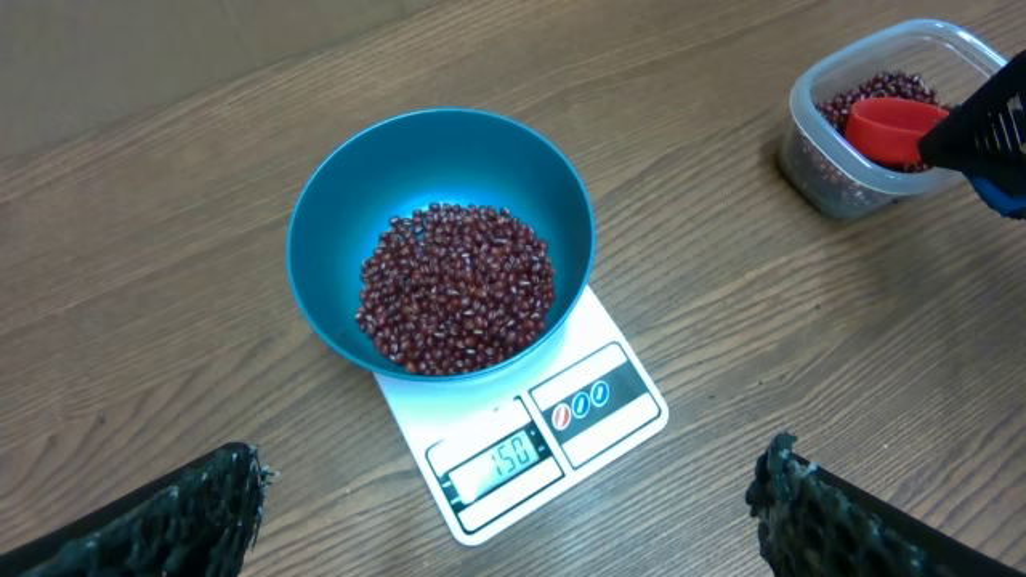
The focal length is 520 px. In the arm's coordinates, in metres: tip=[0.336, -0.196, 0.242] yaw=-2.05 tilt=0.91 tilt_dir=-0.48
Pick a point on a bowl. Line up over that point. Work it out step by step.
Bowl: at (443, 154)
Going straight down, the gripper lands at: (509, 520)
Gap right in the image: about -0.046 m
Gap up in the image: about 0.216 m
Image right, in the arm's axes = (cos(yaw), sin(yaw)) = (cos(-2.05), sin(-2.05)) = (-0.461, -0.887)
Image up, in the arm's axes = (-sin(yaw), cos(yaw)) = (0.887, -0.461)
Move = gap right * image right + gap up * image up = -0.046 * (-0.461, -0.887) + 0.216 * (0.887, -0.461) = (0.213, -0.059) m
Goal = tip + move = (0.336, -0.196) + (0.213, -0.059) = (0.549, -0.255) m
Length of the move = sqrt(0.213^2 + (-0.059)^2) = 0.221 m
Lined up to begin with (within 0.02 m)? 0.221 >= 0.02, so no
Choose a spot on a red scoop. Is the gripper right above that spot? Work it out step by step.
Red scoop: at (888, 121)
Going straight down, the gripper lands at: (509, 520)
Gap right in the image: about 0.288 m
Gap up in the image: about 0.283 m
Image right, in the arm's axes = (cos(yaw), sin(yaw)) = (cos(-2.05), sin(-2.05)) = (-0.461, -0.887)
Image up, in the arm's axes = (-sin(yaw), cos(yaw)) = (0.887, -0.461)
Move = gap right * image right + gap up * image up = 0.288 * (-0.461, -0.887) + 0.283 * (0.887, -0.461) = (0.118, -0.386) m
Goal = tip + move = (0.336, -0.196) + (0.118, -0.386) = (0.454, -0.582) m
Length of the move = sqrt(0.118^2 + (-0.386)^2) = 0.404 m
Lined up (within 0.02 m)? 0.404 >= 0.02, so no
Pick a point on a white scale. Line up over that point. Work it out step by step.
White scale: at (515, 431)
Going straight down, the gripper lands at: (509, 520)
Gap right in the image: about 0.003 m
Gap up in the image: about 0.051 m
Image right, in the arm's axes = (cos(yaw), sin(yaw)) = (cos(-2.05), sin(-2.05)) = (-0.461, -0.887)
Image up, in the arm's axes = (-sin(yaw), cos(yaw)) = (0.887, -0.461)
Move = gap right * image right + gap up * image up = 0.003 * (-0.461, -0.887) + 0.051 * (0.887, -0.461) = (0.044, -0.026) m
Goal = tip + move = (0.336, -0.196) + (0.044, -0.026) = (0.380, -0.222) m
Length of the move = sqrt(0.044^2 + (-0.026)^2) = 0.051 m
Lined up to begin with (within 0.02 m)? 0.051 >= 0.02, so no
